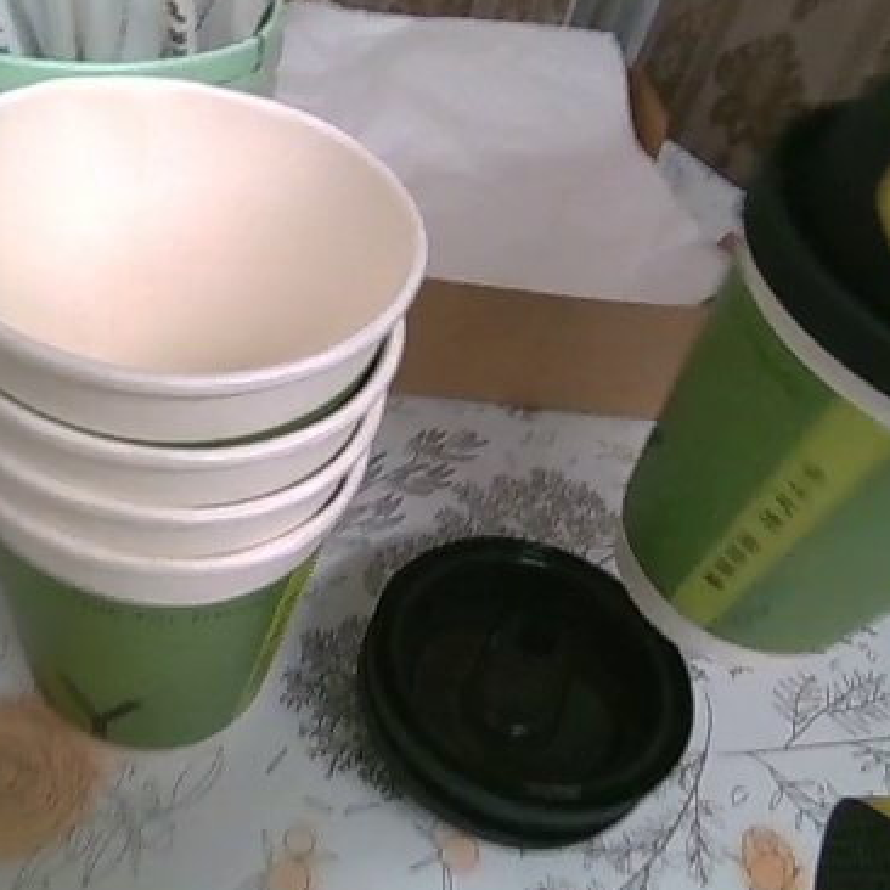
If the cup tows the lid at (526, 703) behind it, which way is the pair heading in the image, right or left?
right
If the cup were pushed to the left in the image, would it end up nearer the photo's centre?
yes
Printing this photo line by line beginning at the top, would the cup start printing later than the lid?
no
